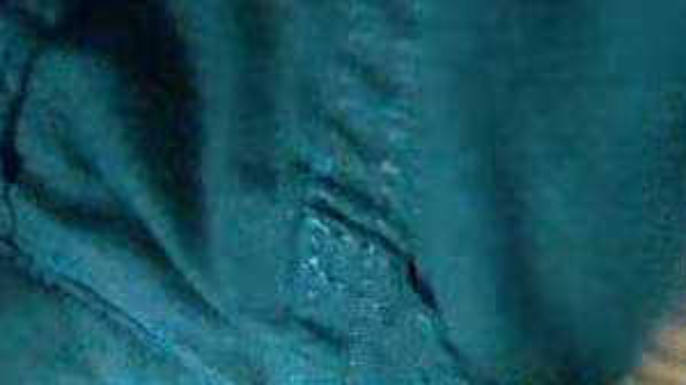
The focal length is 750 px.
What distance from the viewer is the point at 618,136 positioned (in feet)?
0.246

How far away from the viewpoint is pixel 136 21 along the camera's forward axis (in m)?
0.112

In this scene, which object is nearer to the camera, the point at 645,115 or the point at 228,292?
the point at 645,115

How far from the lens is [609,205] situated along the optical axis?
3.08 inches

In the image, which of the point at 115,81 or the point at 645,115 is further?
the point at 115,81

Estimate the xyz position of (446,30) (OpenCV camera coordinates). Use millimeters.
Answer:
(12, -18, 83)

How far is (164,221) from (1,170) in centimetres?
3.6

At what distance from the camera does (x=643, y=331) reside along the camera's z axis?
3.21 inches

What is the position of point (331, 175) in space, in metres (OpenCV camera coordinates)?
(-0.001, -0.002, 0.100)

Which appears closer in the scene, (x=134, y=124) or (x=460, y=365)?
(x=460, y=365)

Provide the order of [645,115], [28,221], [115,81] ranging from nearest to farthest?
[645,115] < [115,81] < [28,221]

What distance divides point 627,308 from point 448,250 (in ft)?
0.076

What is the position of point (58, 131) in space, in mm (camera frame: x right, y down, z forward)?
(-44, -10, 130)

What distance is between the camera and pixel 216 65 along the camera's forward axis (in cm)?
10.6

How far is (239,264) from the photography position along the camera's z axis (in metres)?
0.117

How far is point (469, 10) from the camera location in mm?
80

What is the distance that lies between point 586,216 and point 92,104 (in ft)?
0.260

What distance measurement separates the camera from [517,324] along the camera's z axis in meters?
0.091

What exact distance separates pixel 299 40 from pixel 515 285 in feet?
0.134

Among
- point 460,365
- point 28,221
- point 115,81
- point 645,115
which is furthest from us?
point 28,221

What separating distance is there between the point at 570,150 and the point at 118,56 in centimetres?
7.0

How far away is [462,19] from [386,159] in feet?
0.070

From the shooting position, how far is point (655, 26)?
68 millimetres
